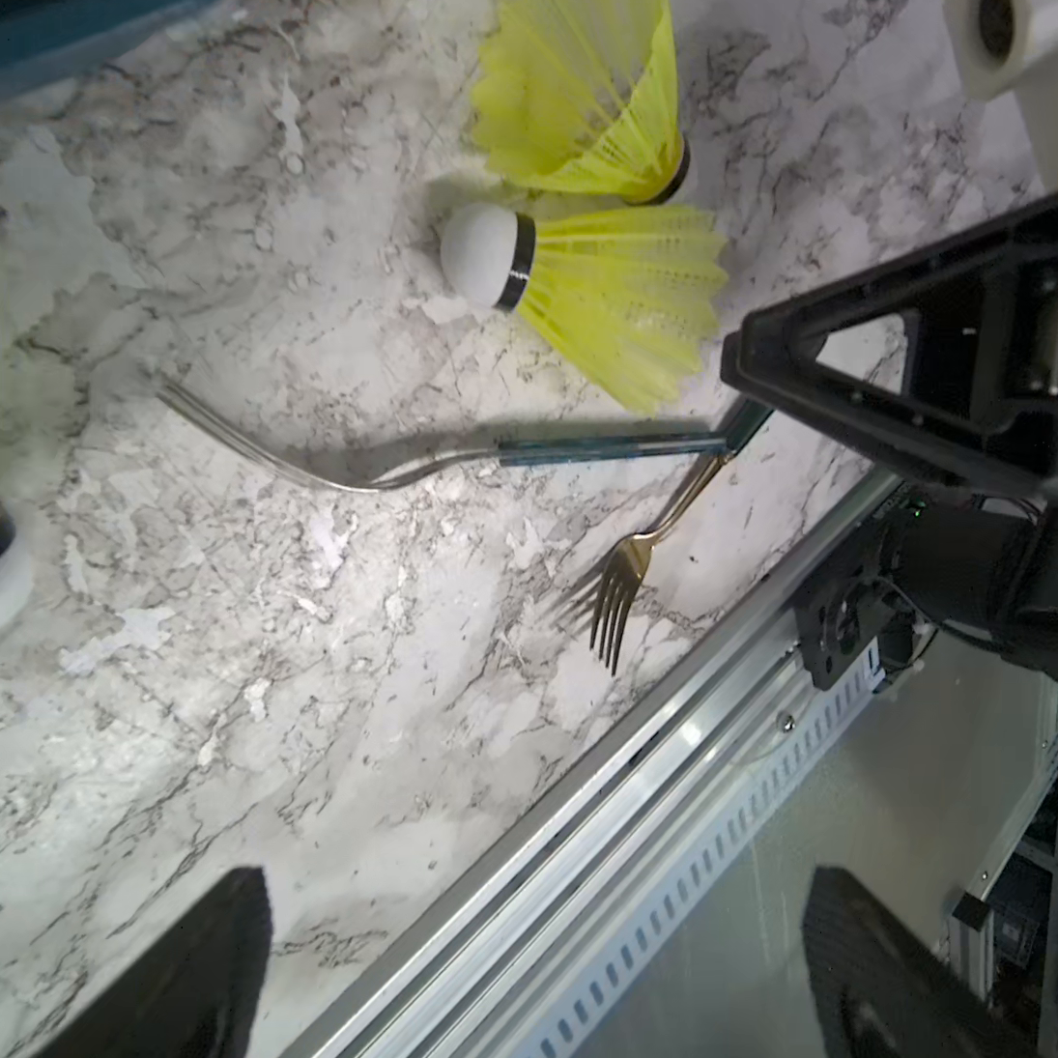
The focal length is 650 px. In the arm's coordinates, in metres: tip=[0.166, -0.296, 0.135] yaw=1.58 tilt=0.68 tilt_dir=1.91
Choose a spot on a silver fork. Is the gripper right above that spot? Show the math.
Silver fork: pixel (625, 566)
Where the gripper would land: (268, 625)
Gap right in the image ≈ 0.143 m
Gap up in the image ≈ -0.009 m (measured in the arm's xy plane; from this camera angle, the point appears above the landing spot)
Image right, in the arm's axes = (cos(yaw), sin(yaw)) = (cos(1.58), sin(1.58)) = (-0.009, 1.000)
Image up, in the arm's axes = (-sin(yaw), cos(yaw)) = (-1.000, -0.009)
Move = gap right * image right + gap up * image up = 0.143 * (-0.009, 1.000) + (-0.009) * (-1.000, -0.009) = (0.008, 0.143) m
Goal = tip + move = (0.166, -0.296) + (0.008, 0.143) = (0.174, -0.153) m
Length of the move = sqrt(0.008^2 + 0.143^2) = 0.143 m
Lined up (within 0.02 m)? 0.143 >= 0.02, so no
